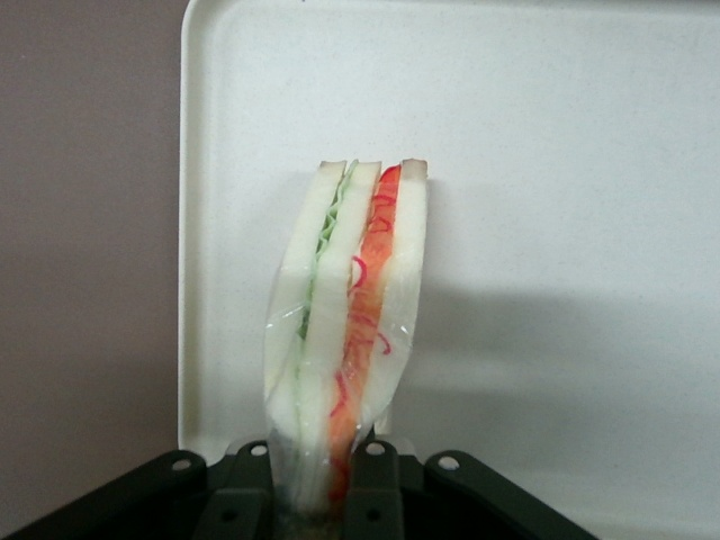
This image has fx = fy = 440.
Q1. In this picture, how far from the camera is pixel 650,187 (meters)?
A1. It's about 0.205m away.

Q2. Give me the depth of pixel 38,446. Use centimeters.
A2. Close to 25.1cm.

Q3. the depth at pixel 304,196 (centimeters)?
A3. I'd say 21.7cm.

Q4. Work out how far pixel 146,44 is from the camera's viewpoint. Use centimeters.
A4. About 21.4cm.

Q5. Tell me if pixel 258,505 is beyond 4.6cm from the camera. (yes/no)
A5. yes

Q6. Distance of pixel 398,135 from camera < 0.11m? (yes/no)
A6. no

